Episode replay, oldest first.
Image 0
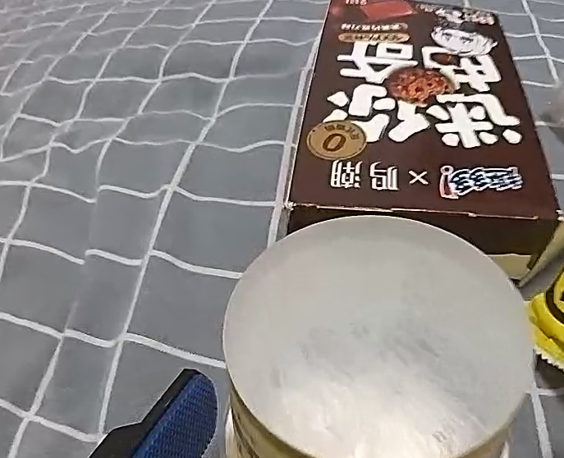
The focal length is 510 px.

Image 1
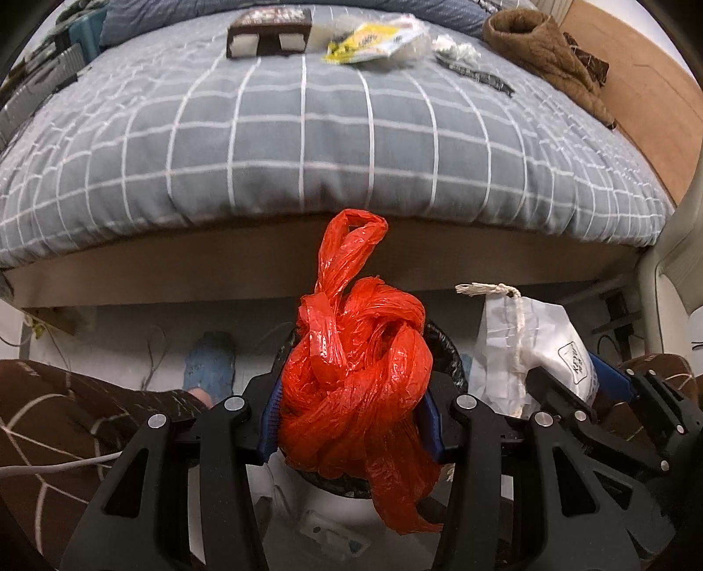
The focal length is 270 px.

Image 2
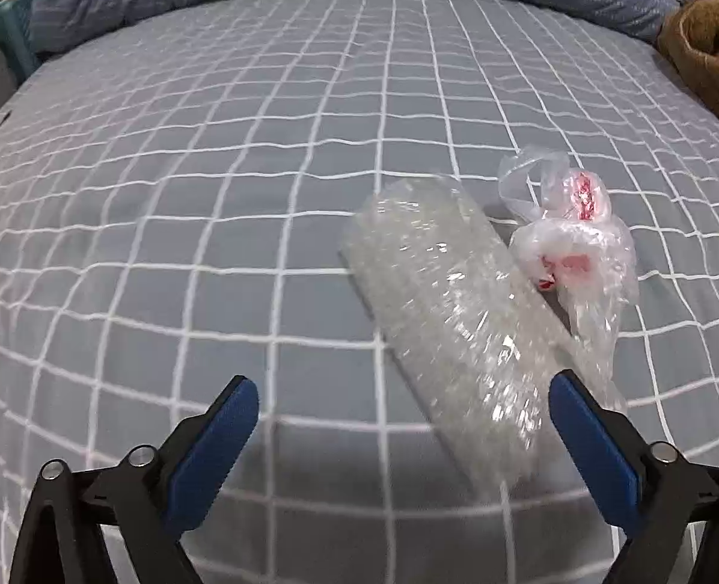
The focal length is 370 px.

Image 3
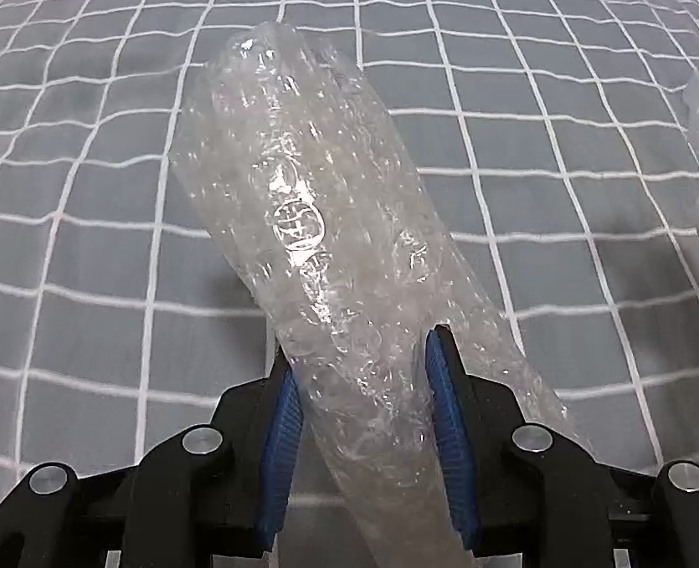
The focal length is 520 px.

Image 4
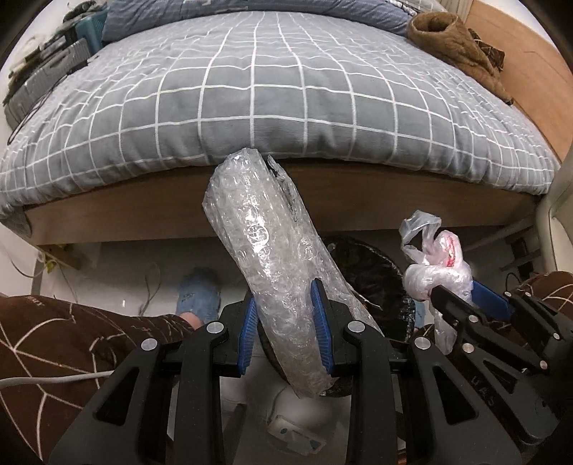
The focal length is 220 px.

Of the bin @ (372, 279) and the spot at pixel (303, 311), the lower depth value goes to the spot at pixel (303, 311).
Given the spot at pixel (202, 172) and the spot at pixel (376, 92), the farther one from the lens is the spot at pixel (202, 172).
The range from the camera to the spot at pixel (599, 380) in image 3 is 187 millimeters.
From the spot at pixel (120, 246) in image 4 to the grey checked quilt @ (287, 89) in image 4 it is 760 millimeters.
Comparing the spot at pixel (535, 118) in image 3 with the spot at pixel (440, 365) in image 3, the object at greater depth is the spot at pixel (535, 118) in image 3.
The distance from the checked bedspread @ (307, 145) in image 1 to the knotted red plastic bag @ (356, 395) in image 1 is 155 millimeters.
